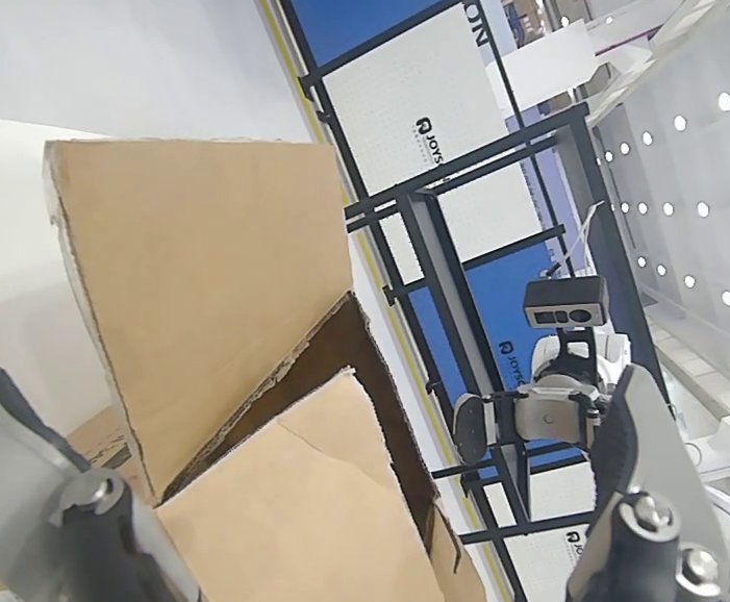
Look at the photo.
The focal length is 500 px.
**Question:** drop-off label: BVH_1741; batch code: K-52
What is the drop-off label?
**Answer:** The drop-off label is BVH_1741.

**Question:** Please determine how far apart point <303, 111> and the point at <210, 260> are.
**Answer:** 307 cm.

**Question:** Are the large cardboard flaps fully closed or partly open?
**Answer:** Partly open

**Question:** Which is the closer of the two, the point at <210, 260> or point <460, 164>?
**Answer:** The point at <210, 260>.

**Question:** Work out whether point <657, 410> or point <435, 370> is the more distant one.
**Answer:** Point <435, 370>.

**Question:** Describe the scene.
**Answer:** A tilted view from a robot gripper shows a brown cardboard box with its flaps raised. Behind it are black metal frames with white and blue panels, another robotic arm or device, and a white ceiling with rows of round lights.

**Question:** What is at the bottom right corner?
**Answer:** It is a gripper finger with a grey pad and metal screws.

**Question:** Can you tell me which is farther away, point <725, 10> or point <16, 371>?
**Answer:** Point <725, 10>.

